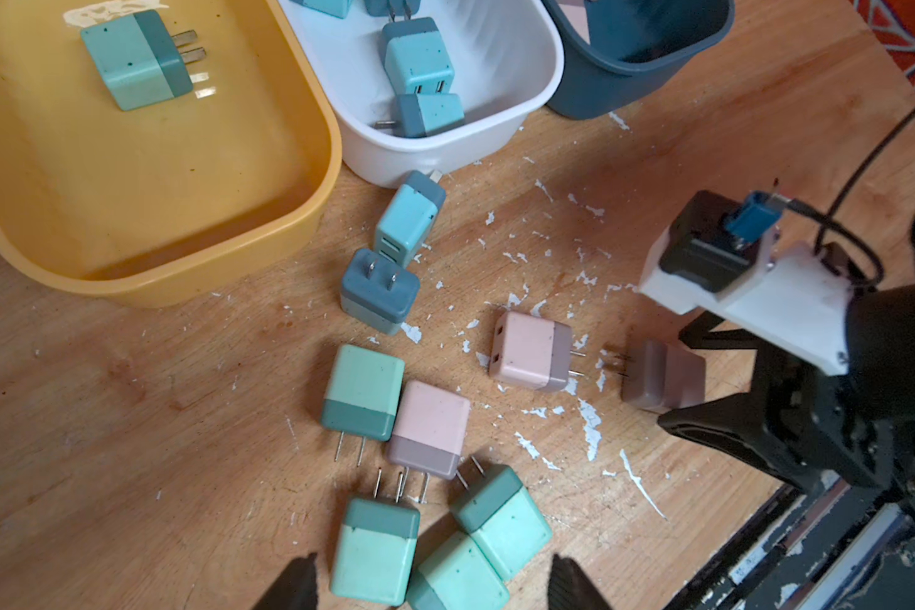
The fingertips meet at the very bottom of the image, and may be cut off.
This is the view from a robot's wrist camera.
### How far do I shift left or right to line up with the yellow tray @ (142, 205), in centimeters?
17.5 centimeters left

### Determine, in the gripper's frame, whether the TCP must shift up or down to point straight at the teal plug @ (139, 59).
Up

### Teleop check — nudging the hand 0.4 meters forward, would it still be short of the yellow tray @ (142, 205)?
No

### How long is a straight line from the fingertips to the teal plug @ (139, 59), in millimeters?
309 millimeters

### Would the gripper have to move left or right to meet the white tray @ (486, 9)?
Right

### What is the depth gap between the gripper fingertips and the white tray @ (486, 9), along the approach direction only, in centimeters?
32.3 centimeters

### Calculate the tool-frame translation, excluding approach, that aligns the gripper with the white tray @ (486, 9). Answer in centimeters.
4.3 centimeters right, then 15.1 centimeters up

